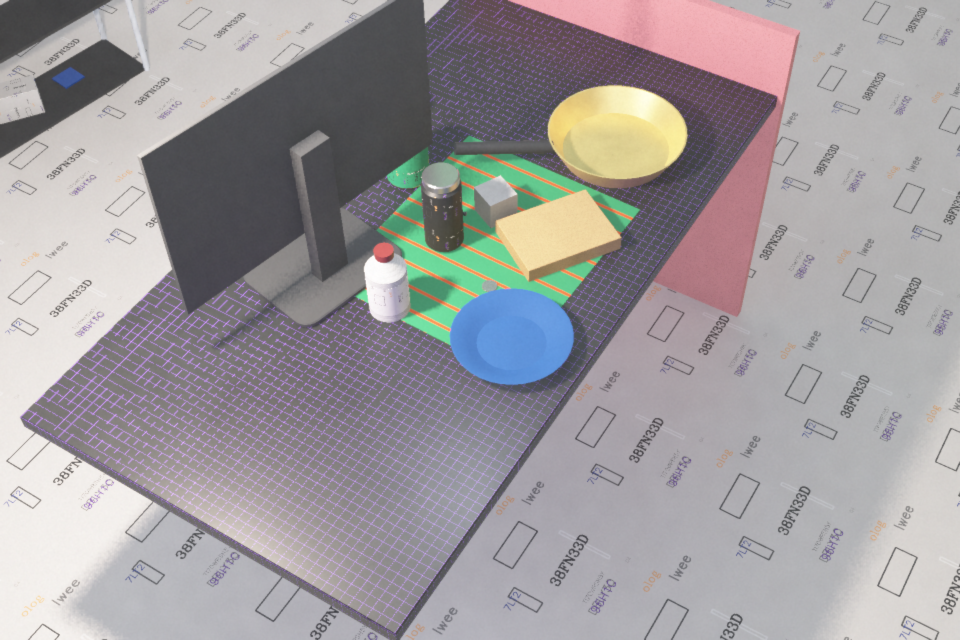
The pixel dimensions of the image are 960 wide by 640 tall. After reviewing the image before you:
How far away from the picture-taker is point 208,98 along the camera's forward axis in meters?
3.287

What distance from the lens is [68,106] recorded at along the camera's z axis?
3264mm

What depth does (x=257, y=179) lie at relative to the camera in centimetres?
181.6

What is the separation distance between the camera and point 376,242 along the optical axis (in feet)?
6.818

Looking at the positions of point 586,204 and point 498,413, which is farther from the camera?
point 586,204

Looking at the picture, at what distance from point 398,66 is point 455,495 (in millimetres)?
649

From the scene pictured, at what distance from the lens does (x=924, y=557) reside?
2.393m

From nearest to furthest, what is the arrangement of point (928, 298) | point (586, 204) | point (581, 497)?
1. point (586, 204)
2. point (581, 497)
3. point (928, 298)

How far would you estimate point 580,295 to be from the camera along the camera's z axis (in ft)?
6.596

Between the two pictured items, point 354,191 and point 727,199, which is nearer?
point 354,191

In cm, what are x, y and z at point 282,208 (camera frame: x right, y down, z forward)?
(-29.4, -16.6, 189.3)

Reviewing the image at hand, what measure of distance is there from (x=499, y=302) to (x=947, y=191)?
1.517m

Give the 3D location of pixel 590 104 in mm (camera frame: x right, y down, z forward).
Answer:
(197, -385, 2270)

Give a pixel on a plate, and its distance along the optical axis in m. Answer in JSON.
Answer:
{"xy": [511, 336], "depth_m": 1.953}

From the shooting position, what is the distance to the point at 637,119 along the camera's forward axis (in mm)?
2269

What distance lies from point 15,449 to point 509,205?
120.4 cm

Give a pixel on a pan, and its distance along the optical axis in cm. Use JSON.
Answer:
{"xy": [605, 136], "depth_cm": 224.2}

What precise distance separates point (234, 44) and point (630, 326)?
1.411 meters

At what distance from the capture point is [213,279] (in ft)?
6.113
